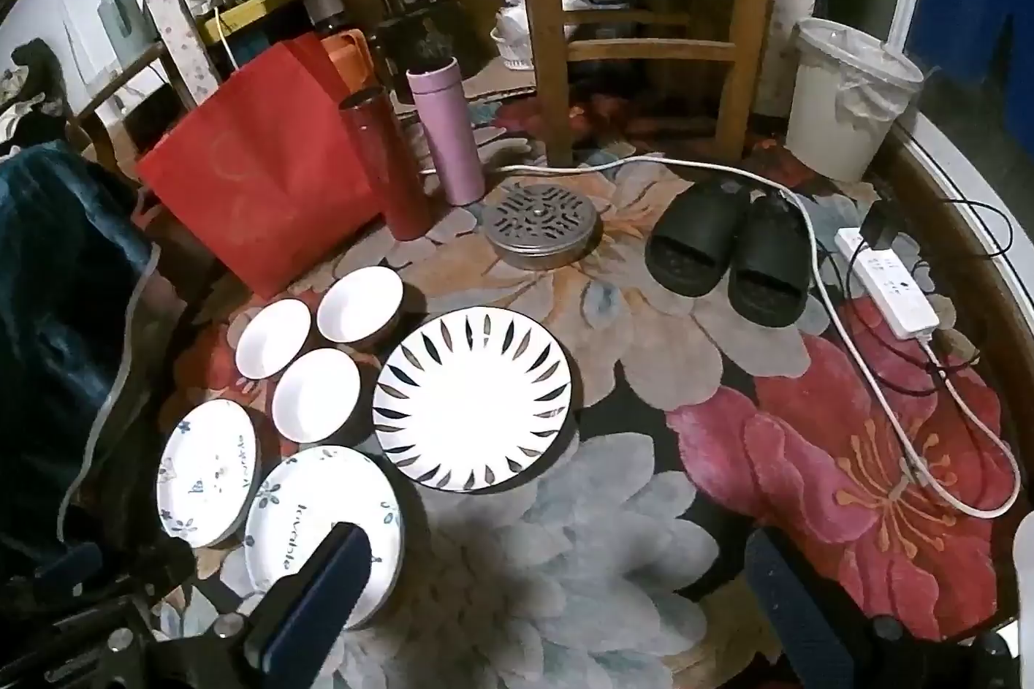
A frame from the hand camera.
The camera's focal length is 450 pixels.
Operator: Suppose the picture is reflected across a vertical line. Would the white power strip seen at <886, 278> then sit to the left or right of the pink tumbler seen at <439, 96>?
Robot: left
Operator: If the pink tumbler were stacked directly on top of the white power strip, which way would the pink tumbler have to shift sideways in the image: right or left?
Robot: right
Operator: If the camera turned away from the white bin seen at <853, 86> by mistake, from which edge of the view would the white bin seen at <853, 86> leave, left or right?
Robot: right
